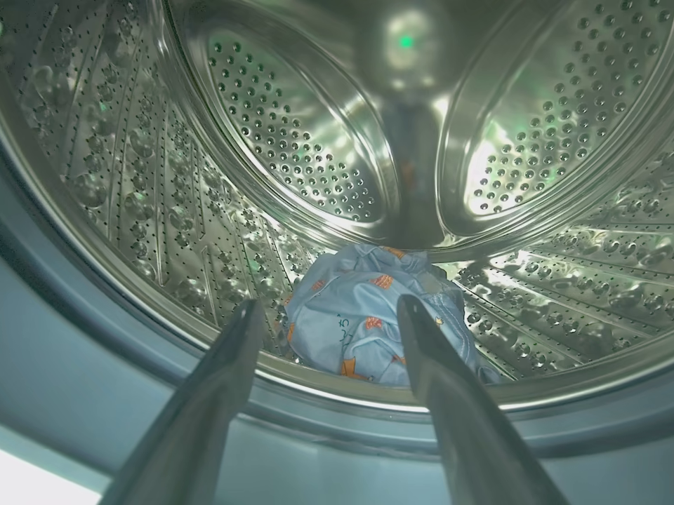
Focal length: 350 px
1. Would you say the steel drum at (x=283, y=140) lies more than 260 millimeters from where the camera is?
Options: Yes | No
Yes
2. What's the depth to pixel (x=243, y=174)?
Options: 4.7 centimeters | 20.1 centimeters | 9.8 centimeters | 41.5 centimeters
41.5 centimeters
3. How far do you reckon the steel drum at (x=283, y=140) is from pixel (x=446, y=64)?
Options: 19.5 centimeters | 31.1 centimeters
19.5 centimeters
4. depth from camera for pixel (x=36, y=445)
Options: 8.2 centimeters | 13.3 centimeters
13.3 centimeters
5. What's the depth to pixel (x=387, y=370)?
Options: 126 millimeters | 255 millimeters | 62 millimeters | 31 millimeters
255 millimeters
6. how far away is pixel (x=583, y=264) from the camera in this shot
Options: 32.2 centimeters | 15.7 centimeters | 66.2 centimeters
32.2 centimeters
